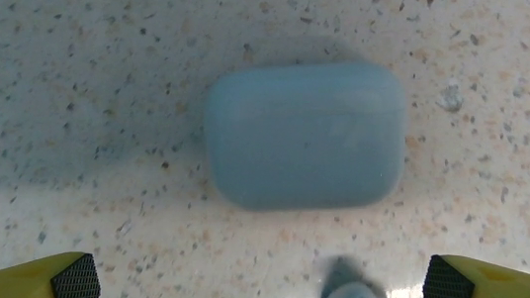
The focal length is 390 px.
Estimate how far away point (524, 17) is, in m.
0.120
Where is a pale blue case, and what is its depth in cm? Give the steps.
Position in the image: (305, 135)
Edges: (205, 143), (404, 130)
Size in pixels = sqrt((404 - 205)^2 + (143 - 130)^2) = 199 px
Actual size: about 5.9 cm
Depth = focal length * actual size / size in pixels = 390 * 5.9 / 199 = 11.6 cm
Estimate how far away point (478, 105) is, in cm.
12.4
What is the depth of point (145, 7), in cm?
12.7
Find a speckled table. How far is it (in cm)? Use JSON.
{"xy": [57, 14], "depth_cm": 12.9}
